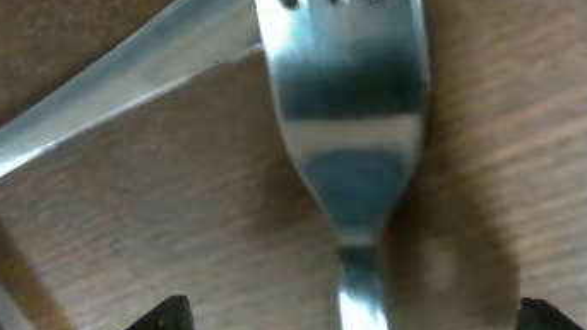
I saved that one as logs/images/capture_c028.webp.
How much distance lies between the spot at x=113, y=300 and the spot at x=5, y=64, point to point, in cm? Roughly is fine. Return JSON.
{"estimate_cm": 5}

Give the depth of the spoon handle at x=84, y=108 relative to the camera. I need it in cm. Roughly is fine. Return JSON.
{"estimate_cm": 11}

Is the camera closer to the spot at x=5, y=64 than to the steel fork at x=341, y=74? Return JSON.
{"estimate": false}

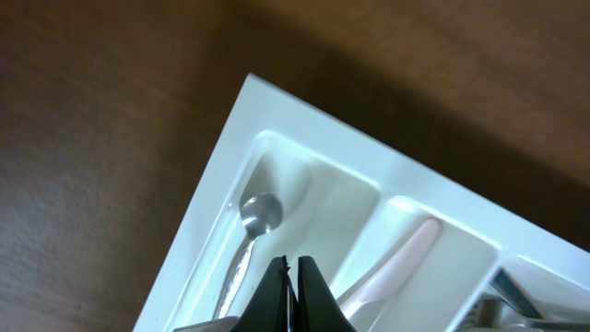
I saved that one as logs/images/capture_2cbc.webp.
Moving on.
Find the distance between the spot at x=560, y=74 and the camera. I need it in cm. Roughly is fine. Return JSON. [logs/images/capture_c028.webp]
{"estimate_cm": 8}

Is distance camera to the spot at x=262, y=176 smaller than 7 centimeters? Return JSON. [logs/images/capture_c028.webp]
{"estimate": false}

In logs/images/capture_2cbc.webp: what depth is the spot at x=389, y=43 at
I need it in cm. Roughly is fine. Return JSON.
{"estimate_cm": 19}

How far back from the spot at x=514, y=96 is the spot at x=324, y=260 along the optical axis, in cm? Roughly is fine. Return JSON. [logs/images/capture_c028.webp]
{"estimate_cm": 2}

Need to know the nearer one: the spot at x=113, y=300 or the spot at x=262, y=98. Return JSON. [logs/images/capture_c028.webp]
{"estimate": "spot at x=262, y=98"}

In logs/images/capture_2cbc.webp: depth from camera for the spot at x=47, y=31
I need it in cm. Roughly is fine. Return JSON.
{"estimate_cm": 18}

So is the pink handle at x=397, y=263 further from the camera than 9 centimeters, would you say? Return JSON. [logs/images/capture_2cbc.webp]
{"estimate": true}

